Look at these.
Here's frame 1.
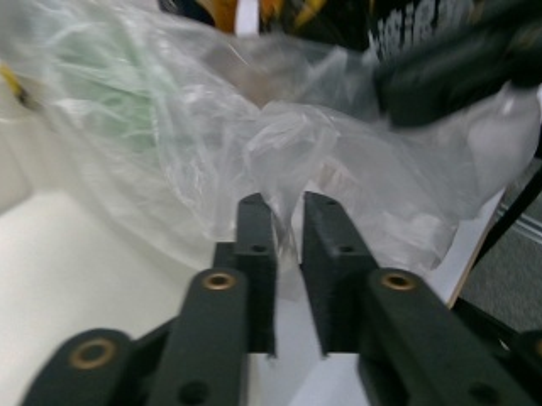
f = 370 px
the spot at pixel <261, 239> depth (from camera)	86 mm
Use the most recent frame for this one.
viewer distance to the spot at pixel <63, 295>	184 mm
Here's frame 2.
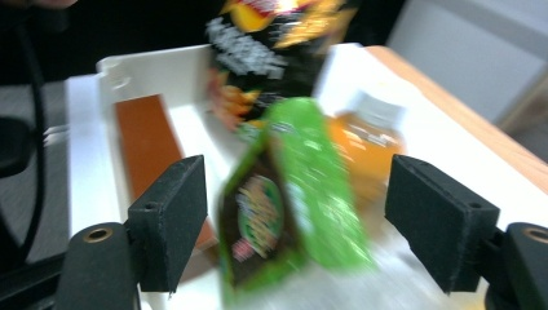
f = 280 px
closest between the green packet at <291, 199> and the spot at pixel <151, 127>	the green packet at <291, 199>
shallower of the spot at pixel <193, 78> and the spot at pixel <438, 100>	the spot at pixel <193, 78>
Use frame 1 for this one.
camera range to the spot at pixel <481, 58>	127 mm
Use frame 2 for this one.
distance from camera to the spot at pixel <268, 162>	182 mm
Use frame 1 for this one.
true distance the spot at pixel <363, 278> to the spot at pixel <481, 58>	98 mm
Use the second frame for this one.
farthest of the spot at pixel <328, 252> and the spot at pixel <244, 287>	the spot at pixel <244, 287>
